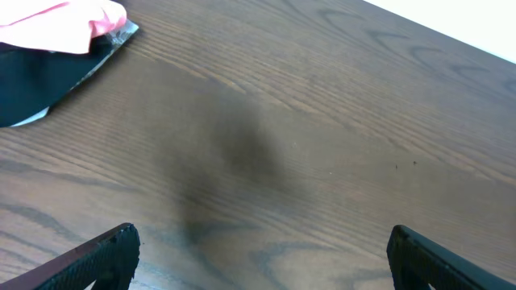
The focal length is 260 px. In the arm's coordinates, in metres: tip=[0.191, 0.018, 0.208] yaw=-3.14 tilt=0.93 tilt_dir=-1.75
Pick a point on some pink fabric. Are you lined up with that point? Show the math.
Pink fabric: at (54, 25)
Spot straight below the gripper: (209, 261)
Error right in the picture ≈ -0.183 m
Error up in the picture ≈ 0.210 m
Picture right, in the arm's axes = (cos(yaw), sin(yaw)) = (cos(-3.14), sin(-3.14)) = (-1.000, -0.002)
Picture up, in the arm's axes = (-sin(yaw), cos(yaw)) = (0.002, -1.000)
Move = error right * picture right + error up * picture up = -0.183 * (-1.000, -0.002) + 0.210 * (0.002, -1.000) = (0.183, -0.210) m
Goal = tip + move = (0.191, 0.018) + (0.183, -0.210) = (0.374, -0.192) m
Length of the move = sqrt(0.183^2 + (-0.210)^2) = 0.279 m
Lined up (within 0.02 m)? 0.279 >= 0.02, so no
